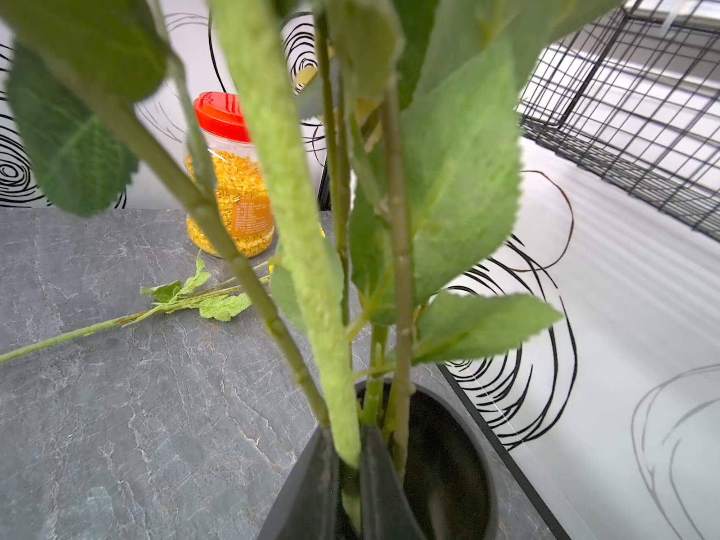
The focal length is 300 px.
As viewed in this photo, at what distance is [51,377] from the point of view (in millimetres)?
281

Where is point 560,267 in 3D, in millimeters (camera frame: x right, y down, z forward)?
(227, -3, 351)

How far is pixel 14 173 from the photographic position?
17.57 inches

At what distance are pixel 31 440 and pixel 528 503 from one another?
1.595 ft

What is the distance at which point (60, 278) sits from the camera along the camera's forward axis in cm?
35.8

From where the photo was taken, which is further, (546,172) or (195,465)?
(546,172)

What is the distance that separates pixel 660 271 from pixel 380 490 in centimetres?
34.9

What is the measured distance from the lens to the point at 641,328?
29.7cm

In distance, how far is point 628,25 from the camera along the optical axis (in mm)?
253

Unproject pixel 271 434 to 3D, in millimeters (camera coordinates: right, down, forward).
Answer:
(-92, 158, 309)

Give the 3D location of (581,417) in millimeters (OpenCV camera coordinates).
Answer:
(242, 151, 341)

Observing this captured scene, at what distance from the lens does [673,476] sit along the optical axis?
28.4 centimetres

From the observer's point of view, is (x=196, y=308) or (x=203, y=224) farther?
(x=196, y=308)

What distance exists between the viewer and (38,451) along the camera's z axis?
241 mm

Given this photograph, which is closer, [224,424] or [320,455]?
[320,455]

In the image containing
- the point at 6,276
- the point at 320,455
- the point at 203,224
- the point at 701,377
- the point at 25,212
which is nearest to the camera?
the point at 203,224

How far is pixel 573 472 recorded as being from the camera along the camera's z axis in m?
0.348

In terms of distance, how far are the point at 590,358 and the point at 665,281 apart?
0.097 m

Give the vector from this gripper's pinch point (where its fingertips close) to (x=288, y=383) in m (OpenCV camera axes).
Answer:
(-0.083, 0.075, 0.259)

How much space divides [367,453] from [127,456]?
0.298m

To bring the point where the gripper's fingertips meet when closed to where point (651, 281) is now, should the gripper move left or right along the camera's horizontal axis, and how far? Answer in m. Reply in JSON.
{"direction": "right", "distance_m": 0.272}

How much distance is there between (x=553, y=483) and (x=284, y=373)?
1.113 ft

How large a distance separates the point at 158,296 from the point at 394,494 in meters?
0.401

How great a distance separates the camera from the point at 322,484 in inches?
2.67

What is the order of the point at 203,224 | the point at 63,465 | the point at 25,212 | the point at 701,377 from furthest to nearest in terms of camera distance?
the point at 25,212 > the point at 701,377 > the point at 63,465 > the point at 203,224

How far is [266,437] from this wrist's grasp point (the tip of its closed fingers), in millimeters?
254

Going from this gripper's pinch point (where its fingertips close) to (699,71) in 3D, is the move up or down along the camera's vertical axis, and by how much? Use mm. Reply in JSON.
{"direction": "up", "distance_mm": 187}
